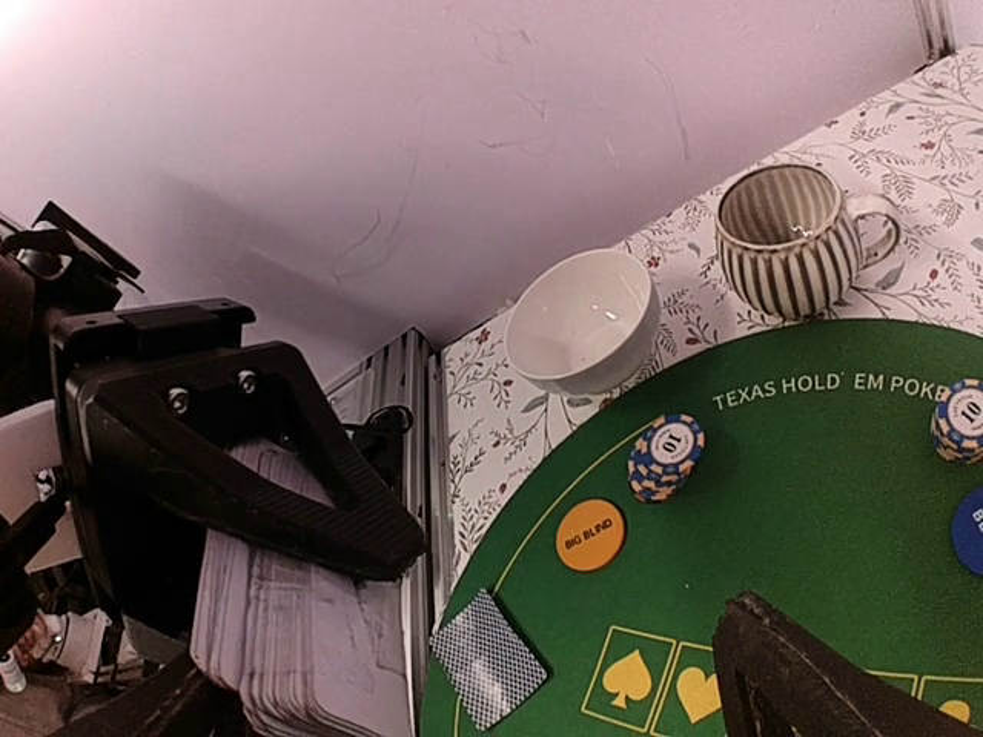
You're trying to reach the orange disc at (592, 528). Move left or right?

right

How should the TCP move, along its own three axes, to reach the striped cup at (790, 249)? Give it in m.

right by 0.172 m, up by 0.035 m and forward by 0.207 m

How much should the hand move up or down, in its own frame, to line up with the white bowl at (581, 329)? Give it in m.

down by 0.059 m

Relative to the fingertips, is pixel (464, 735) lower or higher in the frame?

lower

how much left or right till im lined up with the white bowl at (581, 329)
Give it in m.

right by 0.068 m

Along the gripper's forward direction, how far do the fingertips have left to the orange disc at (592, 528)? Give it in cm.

18.6 cm

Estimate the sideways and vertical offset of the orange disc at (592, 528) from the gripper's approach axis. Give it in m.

right by 0.063 m and down by 0.146 m

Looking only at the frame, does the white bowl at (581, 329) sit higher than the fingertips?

yes

